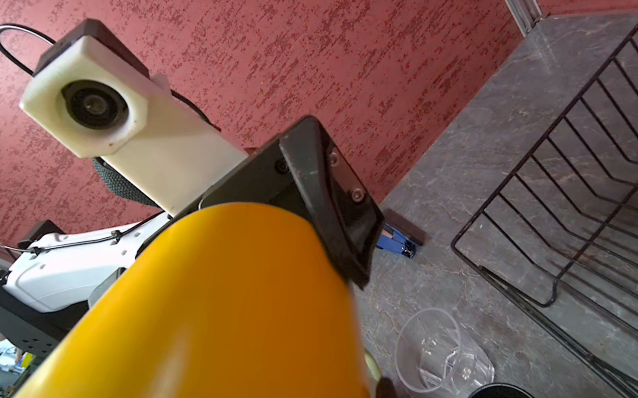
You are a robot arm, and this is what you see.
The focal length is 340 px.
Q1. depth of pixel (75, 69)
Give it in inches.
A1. ~5in

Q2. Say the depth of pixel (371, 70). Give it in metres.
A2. ~0.69m

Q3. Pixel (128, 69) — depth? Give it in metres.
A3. ~0.15m

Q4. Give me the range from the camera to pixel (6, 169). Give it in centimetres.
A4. ~64cm

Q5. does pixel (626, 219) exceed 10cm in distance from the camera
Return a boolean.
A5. True

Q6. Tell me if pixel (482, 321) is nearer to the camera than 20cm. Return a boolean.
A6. False

